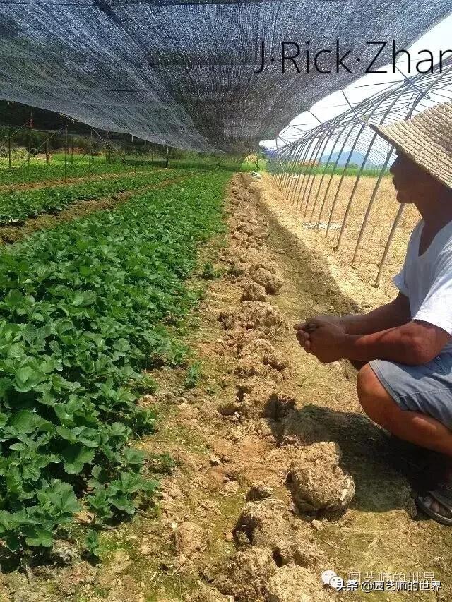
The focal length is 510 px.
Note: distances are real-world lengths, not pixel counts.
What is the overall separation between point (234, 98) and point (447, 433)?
26.2ft

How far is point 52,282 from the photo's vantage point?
3.47 m

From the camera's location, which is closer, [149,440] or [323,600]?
[323,600]

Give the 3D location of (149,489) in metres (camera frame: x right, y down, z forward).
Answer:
(-0.33, 0.82, 2.19)

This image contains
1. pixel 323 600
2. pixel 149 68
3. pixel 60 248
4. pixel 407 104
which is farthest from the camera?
pixel 407 104

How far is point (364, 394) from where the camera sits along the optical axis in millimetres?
2574

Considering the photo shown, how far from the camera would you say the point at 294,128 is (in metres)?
16.4

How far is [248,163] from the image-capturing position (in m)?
50.9

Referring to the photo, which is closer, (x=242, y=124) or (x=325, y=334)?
(x=325, y=334)

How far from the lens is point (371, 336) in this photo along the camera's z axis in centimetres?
255

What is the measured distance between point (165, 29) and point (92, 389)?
4.51m

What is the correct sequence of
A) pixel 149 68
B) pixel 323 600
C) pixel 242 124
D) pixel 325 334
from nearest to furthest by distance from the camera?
pixel 323 600
pixel 325 334
pixel 149 68
pixel 242 124

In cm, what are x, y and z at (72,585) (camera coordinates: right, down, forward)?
(-52, 97, 172)

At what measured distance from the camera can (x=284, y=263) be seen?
332 inches

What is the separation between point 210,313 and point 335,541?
9.83 feet

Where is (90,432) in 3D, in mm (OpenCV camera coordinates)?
(-579, 560, 2158)

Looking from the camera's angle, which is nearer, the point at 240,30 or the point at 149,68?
the point at 240,30

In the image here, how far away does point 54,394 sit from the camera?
227cm

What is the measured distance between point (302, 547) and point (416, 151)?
6.24 ft

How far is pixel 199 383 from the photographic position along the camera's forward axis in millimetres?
3594

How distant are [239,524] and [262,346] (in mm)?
1880

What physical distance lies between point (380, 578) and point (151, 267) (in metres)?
3.50

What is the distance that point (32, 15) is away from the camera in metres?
5.39
